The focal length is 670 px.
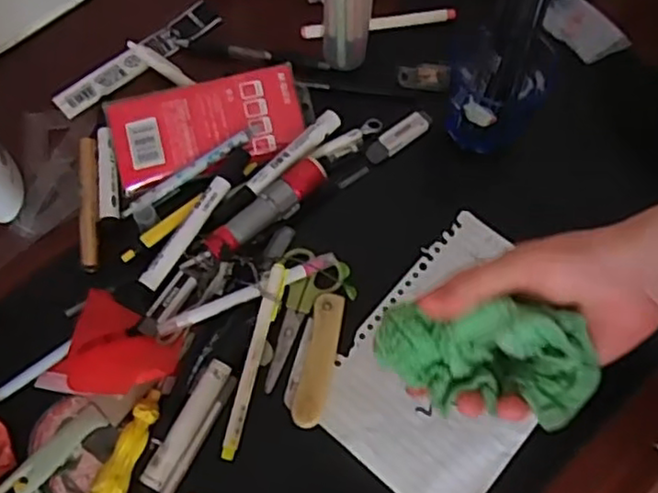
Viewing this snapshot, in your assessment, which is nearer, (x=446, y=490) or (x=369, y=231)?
(x=446, y=490)

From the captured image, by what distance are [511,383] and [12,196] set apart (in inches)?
16.01

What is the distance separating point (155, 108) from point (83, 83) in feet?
0.29

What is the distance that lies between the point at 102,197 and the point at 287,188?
15.6 centimetres

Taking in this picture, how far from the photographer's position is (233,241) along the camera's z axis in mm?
515

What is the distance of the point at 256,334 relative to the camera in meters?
0.49

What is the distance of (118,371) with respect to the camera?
17.83 inches

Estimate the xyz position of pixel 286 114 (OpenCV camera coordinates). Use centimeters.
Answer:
(-3.7, -11.4, 57.4)

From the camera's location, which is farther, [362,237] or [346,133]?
[362,237]

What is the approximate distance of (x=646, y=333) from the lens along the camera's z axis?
368 mm

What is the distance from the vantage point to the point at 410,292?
0.53 m

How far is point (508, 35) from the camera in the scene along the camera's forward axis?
0.52 meters

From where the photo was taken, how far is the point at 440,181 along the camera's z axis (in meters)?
0.62

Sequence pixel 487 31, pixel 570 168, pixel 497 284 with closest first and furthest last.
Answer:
1. pixel 497 284
2. pixel 487 31
3. pixel 570 168

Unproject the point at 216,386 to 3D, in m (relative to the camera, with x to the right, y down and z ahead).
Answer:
(-0.081, 0.101, 0.475)

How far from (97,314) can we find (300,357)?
15.6 centimetres

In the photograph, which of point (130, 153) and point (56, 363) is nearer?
point (56, 363)

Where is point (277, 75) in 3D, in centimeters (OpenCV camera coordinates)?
(-4.5, -14.8, 57.4)

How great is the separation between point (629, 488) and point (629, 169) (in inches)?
10.95

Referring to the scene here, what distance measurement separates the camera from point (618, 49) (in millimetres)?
615

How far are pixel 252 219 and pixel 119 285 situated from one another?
0.386 feet

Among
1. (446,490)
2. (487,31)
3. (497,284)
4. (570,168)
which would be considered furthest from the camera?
(570,168)

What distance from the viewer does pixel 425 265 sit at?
0.54m
